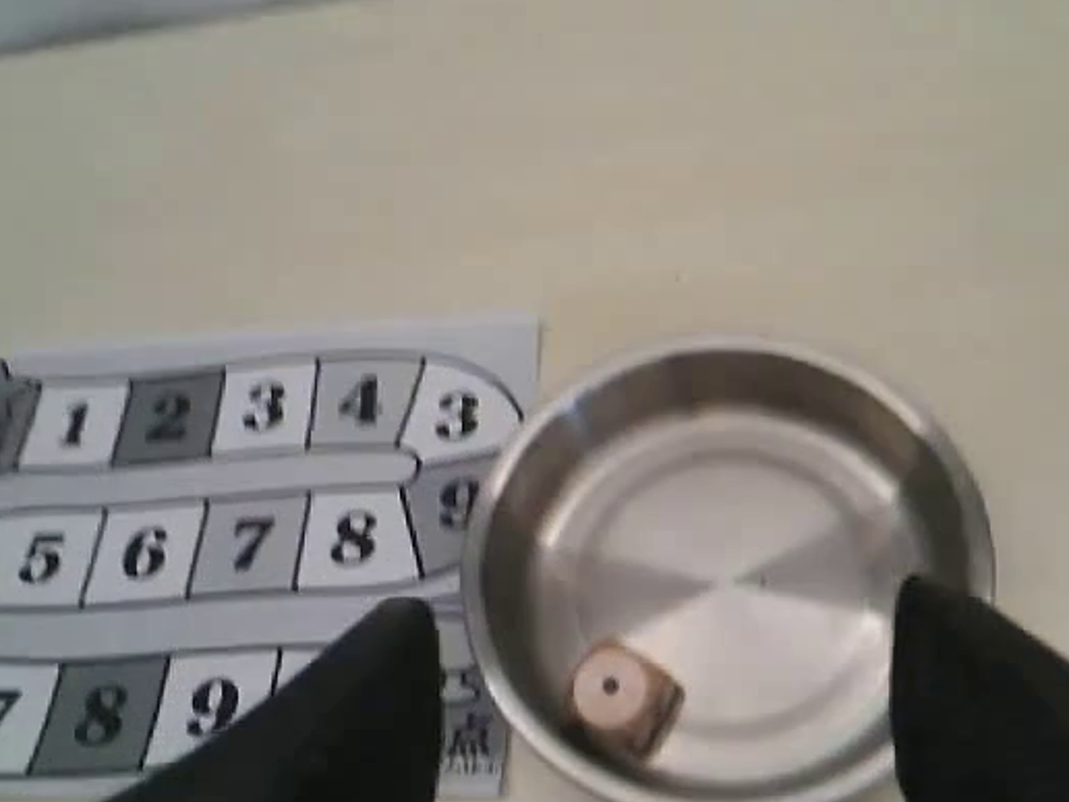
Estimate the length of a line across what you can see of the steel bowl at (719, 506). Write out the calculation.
Actual span ~ 17.2 cm
Opposite edges: (591, 790), (840, 362)
Span in pixels = sqrt((840 - 591)**2 + (790 - 362)**2) = 495 px
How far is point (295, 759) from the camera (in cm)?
8.1
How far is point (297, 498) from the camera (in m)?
0.43
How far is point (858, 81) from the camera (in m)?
0.50
